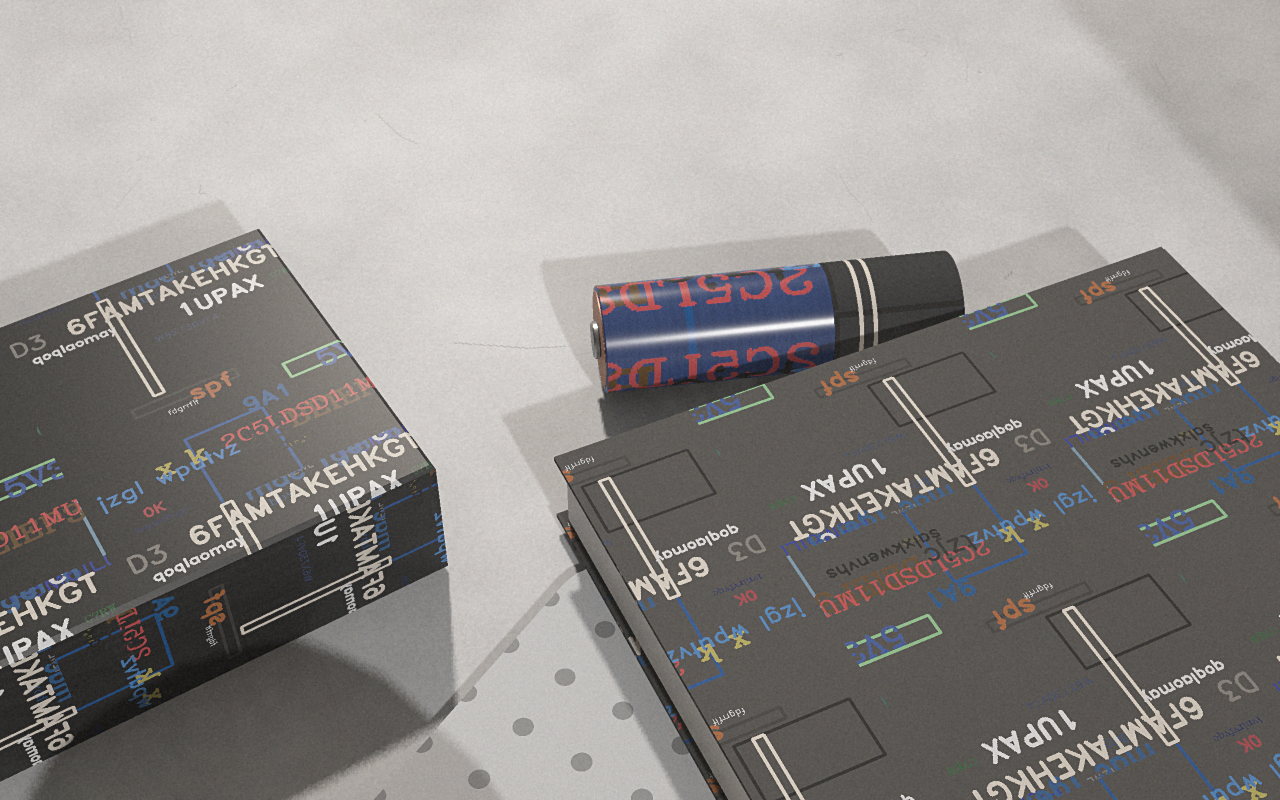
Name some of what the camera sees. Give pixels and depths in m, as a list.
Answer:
- battery [765, 318]: 0.328 m

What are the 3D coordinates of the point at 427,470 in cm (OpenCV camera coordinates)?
(-3.6, 1.2, 29.0)

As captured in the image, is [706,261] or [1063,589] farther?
[706,261]

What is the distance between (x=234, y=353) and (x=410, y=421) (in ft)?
0.133

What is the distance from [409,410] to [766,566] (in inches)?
3.39

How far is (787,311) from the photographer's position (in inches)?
12.94

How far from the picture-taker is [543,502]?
32.1cm

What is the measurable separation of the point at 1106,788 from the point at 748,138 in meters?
0.185

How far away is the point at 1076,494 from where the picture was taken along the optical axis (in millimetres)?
298

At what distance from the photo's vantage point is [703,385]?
34.2cm

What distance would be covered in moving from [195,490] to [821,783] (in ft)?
0.369

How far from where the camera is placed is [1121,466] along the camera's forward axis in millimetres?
303

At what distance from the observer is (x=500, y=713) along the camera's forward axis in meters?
0.287

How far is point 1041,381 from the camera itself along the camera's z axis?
0.317 m

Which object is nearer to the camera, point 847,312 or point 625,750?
point 625,750

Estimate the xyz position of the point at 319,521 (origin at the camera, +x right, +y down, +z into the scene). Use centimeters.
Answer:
(-5.2, 2.0, 28.3)

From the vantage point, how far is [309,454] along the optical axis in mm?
292

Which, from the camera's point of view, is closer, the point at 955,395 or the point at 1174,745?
the point at 1174,745
